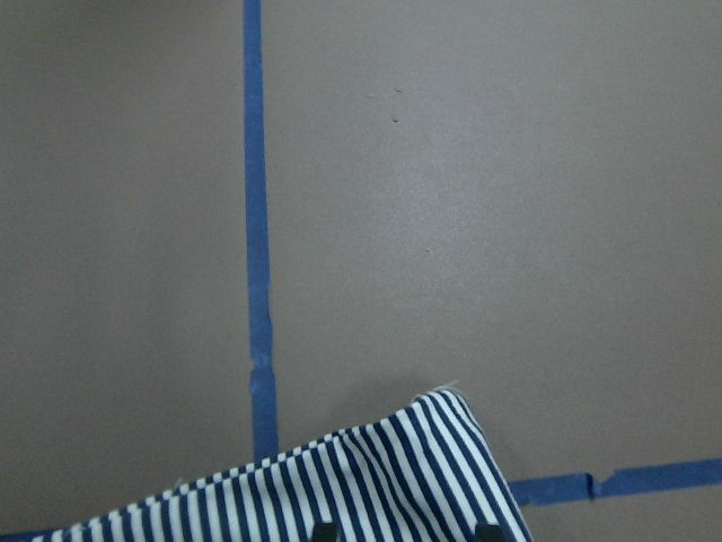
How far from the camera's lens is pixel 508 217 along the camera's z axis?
0.847ft

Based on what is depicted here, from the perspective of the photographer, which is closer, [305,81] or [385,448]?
[385,448]

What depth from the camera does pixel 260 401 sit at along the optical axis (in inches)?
8.33

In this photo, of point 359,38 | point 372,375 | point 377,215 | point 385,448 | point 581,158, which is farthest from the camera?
point 359,38

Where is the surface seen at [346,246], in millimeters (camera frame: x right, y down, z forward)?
(-7, -11, 244)

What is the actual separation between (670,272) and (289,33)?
0.786 feet

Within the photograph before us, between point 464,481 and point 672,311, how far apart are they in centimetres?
13.7

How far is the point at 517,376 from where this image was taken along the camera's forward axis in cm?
22.4

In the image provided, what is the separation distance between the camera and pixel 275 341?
223 mm

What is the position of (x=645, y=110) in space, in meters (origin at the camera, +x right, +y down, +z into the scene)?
(0.160, -0.090, 0.295)

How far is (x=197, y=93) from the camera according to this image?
276 millimetres

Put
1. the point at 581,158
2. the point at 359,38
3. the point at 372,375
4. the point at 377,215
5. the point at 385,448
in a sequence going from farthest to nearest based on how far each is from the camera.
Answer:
the point at 359,38
the point at 581,158
the point at 377,215
the point at 372,375
the point at 385,448

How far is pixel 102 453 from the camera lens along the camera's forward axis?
19.9 centimetres

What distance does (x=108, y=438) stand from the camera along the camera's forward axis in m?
0.20

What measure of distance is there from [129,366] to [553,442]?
17.6 centimetres

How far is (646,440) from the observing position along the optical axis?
0.710 ft

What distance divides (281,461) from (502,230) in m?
0.15

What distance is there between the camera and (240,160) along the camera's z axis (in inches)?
10.24

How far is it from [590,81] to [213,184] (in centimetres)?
22.0

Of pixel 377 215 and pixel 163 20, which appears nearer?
pixel 377 215

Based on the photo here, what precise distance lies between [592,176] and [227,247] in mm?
189

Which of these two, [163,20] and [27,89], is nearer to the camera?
[27,89]

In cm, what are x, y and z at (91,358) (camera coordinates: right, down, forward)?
(-11.1, 3.7, 21.4)
